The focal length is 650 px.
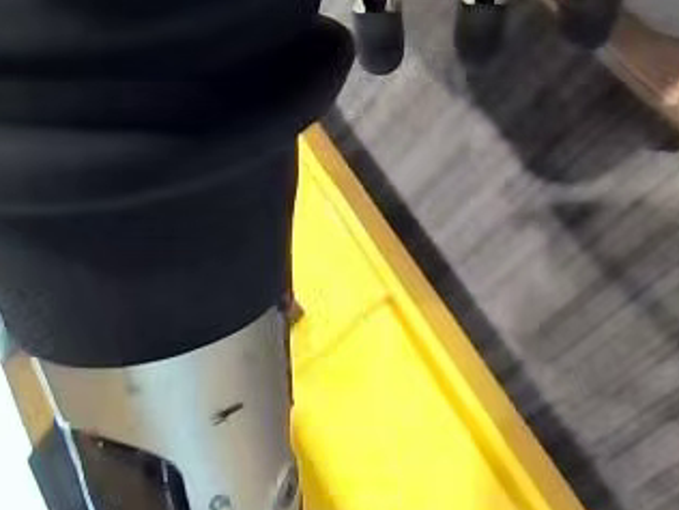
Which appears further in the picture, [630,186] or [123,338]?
[630,186]

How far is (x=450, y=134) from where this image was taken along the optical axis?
2.302 feet

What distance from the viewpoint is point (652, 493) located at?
0.594 metres

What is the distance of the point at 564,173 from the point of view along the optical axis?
24.90 inches

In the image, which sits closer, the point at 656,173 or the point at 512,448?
the point at 512,448

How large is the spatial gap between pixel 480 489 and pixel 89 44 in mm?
468

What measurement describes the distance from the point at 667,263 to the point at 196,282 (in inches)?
23.99

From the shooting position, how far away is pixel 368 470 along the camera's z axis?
0.500 m

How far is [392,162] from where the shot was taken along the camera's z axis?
742 mm

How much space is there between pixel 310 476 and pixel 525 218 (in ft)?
1.063

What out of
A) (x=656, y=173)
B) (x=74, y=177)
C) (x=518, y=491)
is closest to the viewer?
(x=74, y=177)

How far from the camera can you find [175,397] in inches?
2.46

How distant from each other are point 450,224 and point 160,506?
0.654m

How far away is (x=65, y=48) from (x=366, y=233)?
53.1 cm

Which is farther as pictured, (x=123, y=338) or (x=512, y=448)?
(x=512, y=448)

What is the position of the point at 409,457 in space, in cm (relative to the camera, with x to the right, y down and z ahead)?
(5.2, 14.6, 48.6)

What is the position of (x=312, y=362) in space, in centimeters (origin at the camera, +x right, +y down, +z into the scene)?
(-2.0, 8.4, 53.0)

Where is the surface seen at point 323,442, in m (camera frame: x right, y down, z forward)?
(-0.011, 0.143, 0.520)

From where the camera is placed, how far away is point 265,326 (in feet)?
0.217

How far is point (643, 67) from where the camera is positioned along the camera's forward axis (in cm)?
40.3

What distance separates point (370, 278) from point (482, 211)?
21.7 cm

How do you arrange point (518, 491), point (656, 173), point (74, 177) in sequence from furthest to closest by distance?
point (656, 173)
point (518, 491)
point (74, 177)

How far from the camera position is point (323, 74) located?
5.9cm
